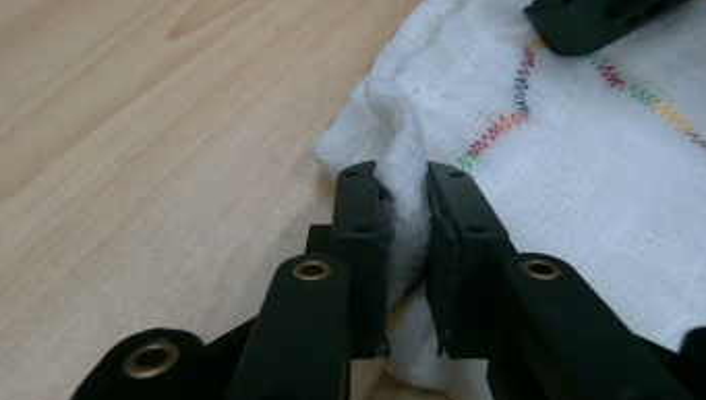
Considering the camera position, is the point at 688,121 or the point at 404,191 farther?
the point at 688,121

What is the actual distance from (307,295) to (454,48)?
8.2cm

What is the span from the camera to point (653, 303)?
9.4 cm

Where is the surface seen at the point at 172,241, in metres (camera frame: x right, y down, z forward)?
(-0.044, 0.010, 0.112)

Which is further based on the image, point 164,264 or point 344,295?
point 164,264

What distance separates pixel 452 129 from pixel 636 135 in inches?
2.03

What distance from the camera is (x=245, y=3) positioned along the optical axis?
0.149 m

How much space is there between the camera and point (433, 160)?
0.105 metres

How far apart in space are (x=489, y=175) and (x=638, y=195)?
37 mm

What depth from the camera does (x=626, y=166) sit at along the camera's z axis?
11.0cm

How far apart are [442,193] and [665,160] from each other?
0.069 m

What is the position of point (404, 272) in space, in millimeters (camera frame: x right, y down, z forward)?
(11, 15, 92)

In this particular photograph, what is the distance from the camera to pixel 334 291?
66 millimetres

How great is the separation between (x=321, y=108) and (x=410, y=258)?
5.9 centimetres

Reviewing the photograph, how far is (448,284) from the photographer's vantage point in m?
0.079

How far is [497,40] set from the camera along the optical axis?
12.1cm

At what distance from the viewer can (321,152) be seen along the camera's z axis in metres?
0.111

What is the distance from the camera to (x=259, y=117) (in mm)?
130

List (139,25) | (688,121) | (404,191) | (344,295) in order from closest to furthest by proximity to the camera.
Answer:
1. (344,295)
2. (404,191)
3. (688,121)
4. (139,25)

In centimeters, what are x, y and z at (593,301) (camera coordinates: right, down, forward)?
(3.4, 1.4, 6.1)

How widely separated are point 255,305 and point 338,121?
0.159ft

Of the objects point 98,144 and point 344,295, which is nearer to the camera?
point 344,295

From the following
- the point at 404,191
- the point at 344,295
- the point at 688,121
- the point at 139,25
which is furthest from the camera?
the point at 139,25
